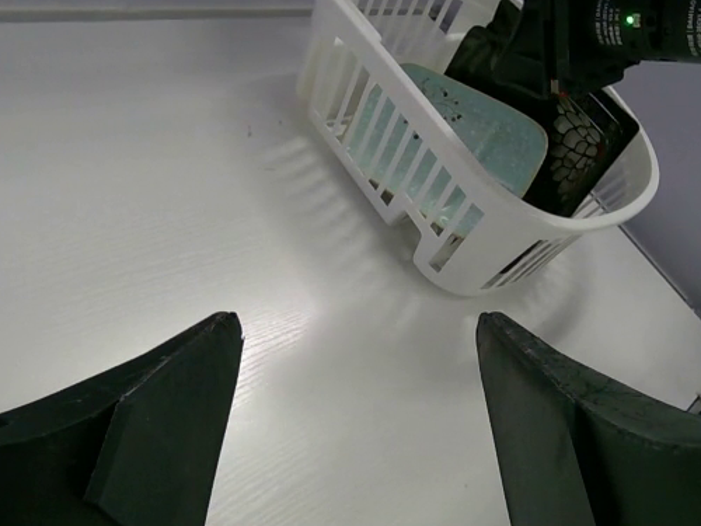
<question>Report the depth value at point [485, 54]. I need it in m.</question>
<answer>0.543 m</answer>
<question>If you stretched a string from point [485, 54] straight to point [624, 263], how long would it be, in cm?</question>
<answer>35.6 cm</answer>
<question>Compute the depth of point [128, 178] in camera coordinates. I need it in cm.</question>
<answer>50.2 cm</answer>
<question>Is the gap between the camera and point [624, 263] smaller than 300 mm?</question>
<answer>no</answer>
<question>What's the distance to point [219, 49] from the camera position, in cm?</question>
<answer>66.1 cm</answer>
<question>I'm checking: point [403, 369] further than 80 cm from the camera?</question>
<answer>no</answer>
